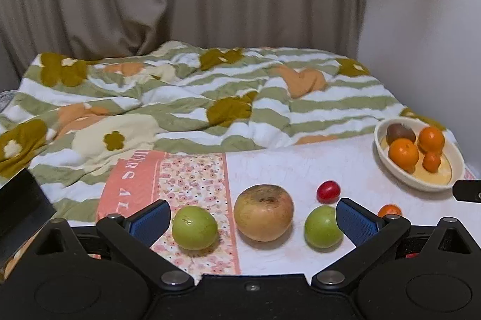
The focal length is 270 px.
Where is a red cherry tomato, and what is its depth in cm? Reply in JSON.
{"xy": [329, 191], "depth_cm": 36.1}
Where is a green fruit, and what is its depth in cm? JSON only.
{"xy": [193, 229], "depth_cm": 28.3}
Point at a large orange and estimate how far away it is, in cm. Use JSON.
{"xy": [404, 153], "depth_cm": 39.2}
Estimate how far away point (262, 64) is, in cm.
115.4
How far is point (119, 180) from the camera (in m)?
0.374
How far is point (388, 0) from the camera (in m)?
1.059
